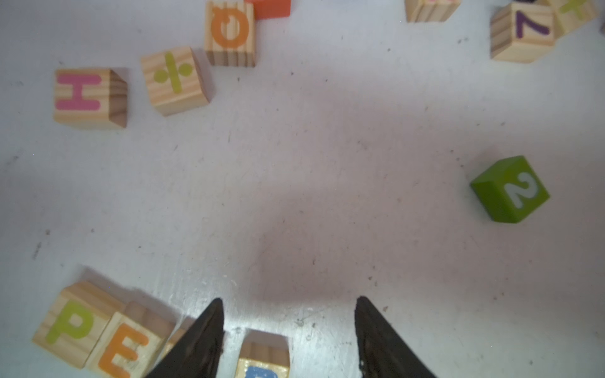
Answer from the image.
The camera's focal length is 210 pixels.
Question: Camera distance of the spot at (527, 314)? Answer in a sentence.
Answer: Measured from the camera, the spot at (527, 314) is 144 mm away.

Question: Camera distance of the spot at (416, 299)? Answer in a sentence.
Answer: Measured from the camera, the spot at (416, 299) is 139 mm away.

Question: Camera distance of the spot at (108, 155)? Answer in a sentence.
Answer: Measured from the camera, the spot at (108, 155) is 132 mm away.

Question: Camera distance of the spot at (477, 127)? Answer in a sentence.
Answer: Measured from the camera, the spot at (477, 127) is 151 mm away.

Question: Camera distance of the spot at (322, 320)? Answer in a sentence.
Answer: Measured from the camera, the spot at (322, 320) is 134 mm away.

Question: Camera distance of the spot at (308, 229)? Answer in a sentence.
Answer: Measured from the camera, the spot at (308, 229) is 137 mm away.

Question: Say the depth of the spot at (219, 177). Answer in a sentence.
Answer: The camera sees the spot at (219, 177) at a depth of 136 mm.

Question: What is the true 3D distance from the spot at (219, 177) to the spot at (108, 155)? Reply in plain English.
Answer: Straight-line distance, the spot at (219, 177) to the spot at (108, 155): 69 mm.

